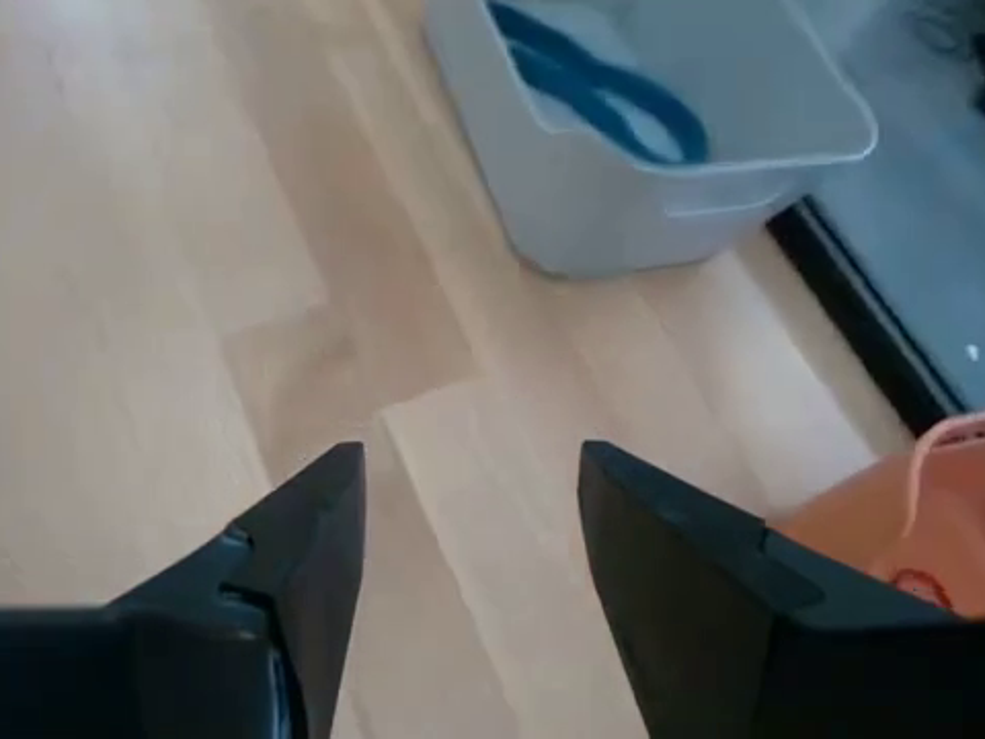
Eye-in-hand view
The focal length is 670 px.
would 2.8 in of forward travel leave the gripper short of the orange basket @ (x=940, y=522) Yes
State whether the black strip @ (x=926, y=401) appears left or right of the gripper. right
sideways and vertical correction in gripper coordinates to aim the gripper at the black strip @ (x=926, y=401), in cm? right by 23.5, then down by 6.9
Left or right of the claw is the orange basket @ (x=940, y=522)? right
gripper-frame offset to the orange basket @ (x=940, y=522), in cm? right by 22.8, then down by 11.2, then forward by 15.6
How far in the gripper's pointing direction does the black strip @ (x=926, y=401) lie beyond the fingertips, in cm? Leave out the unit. 19.1
